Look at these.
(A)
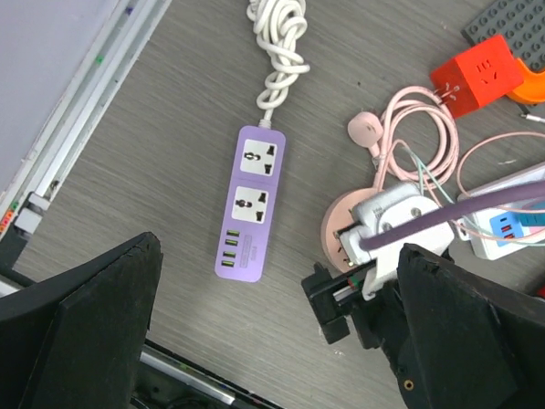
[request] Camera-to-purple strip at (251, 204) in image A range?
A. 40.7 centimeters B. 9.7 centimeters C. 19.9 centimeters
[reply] A
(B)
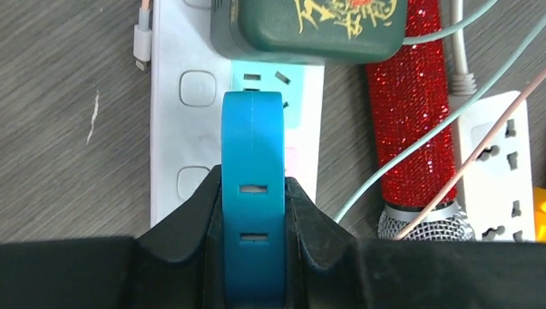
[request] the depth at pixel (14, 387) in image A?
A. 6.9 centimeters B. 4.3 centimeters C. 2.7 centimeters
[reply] A
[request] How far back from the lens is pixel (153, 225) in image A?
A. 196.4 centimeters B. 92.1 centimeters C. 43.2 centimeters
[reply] C
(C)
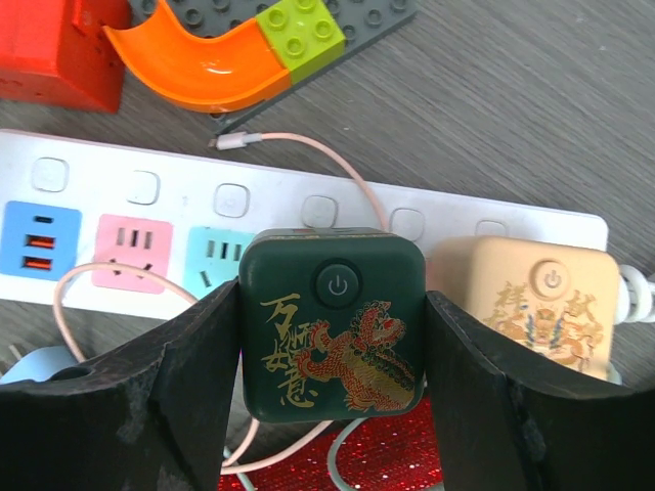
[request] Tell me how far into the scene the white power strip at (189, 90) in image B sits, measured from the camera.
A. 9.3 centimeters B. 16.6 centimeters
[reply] B
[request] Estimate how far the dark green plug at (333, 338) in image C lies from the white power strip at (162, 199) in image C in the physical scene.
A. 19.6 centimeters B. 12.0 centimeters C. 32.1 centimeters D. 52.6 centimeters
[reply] B
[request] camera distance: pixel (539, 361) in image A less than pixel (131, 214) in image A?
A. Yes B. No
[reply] A
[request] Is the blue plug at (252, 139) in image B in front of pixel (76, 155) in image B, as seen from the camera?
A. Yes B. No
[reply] A
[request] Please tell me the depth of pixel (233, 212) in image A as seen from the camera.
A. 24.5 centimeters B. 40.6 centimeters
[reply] B
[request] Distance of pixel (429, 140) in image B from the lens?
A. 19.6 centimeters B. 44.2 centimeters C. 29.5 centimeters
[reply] A
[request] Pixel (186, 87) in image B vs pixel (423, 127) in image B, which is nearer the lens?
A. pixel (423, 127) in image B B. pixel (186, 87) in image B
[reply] B
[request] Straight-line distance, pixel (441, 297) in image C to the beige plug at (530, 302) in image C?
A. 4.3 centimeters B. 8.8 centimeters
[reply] A
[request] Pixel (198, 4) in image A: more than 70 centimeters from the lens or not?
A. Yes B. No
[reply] B
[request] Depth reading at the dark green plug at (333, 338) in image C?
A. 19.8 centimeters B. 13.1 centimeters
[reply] B
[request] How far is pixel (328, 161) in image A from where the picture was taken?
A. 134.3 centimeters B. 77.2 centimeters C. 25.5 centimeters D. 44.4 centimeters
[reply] D
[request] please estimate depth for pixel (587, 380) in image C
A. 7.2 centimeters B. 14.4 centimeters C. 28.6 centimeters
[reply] A
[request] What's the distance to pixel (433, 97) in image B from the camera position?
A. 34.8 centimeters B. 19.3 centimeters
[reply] B
